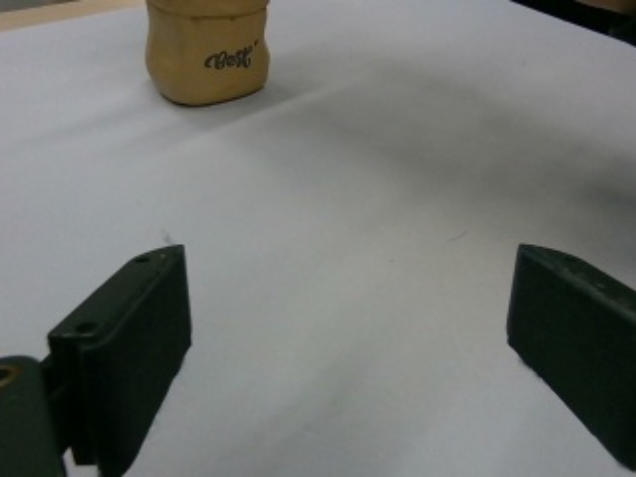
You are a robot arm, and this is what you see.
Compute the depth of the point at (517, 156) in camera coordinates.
Roughly 29.7 centimeters from the viewpoint.
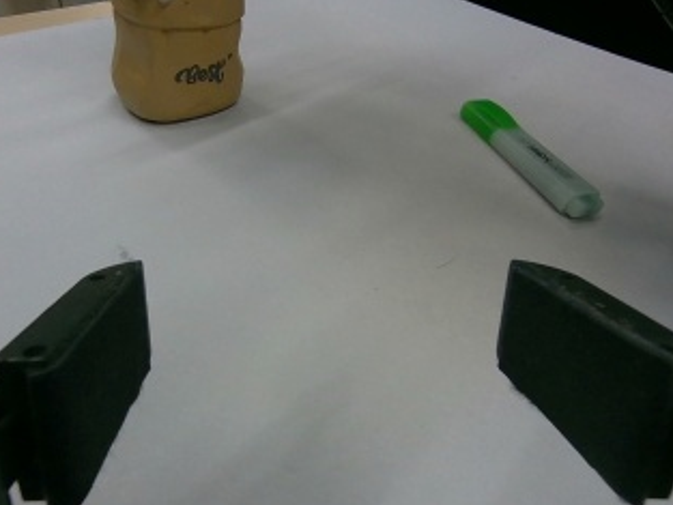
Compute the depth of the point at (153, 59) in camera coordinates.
Roughly 25.9 centimeters from the viewpoint.
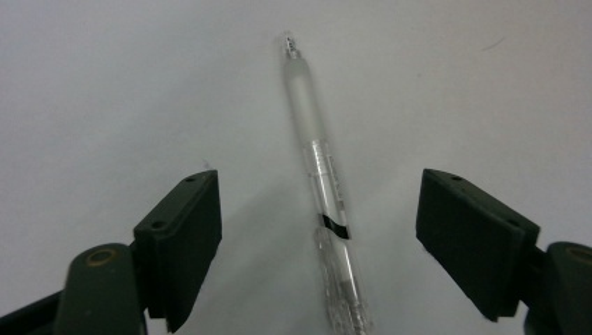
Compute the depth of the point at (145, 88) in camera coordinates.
Roughly 14.1 centimeters from the viewpoint.
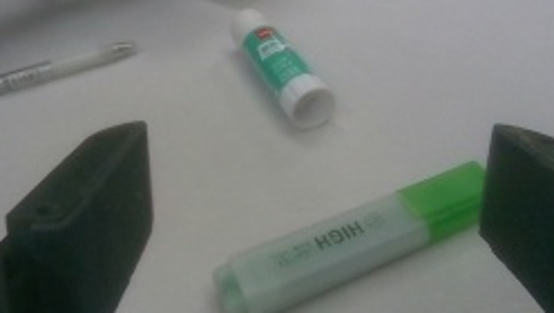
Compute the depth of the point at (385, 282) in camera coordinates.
Roughly 19.0 centimeters from the viewpoint.
